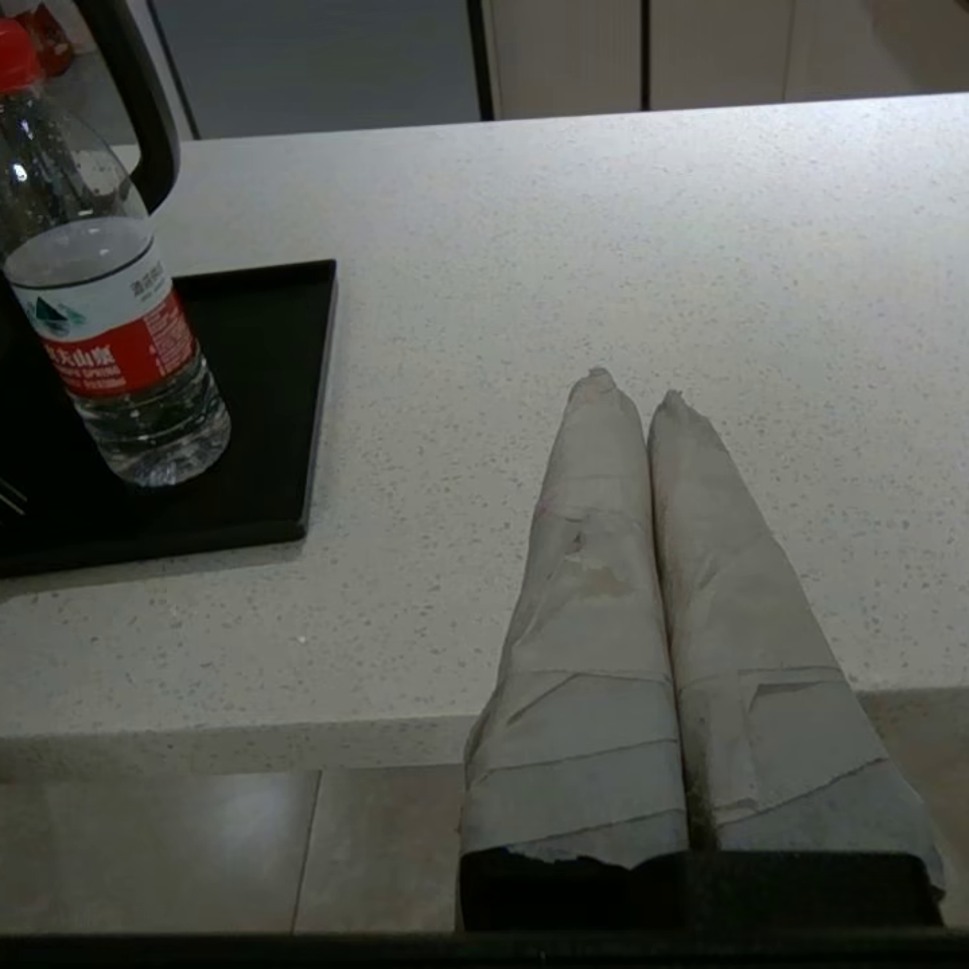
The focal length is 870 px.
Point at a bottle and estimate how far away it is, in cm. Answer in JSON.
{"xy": [59, 210], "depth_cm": 35.6}
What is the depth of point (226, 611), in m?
0.39
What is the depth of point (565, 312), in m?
0.55
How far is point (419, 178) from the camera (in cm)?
69.3
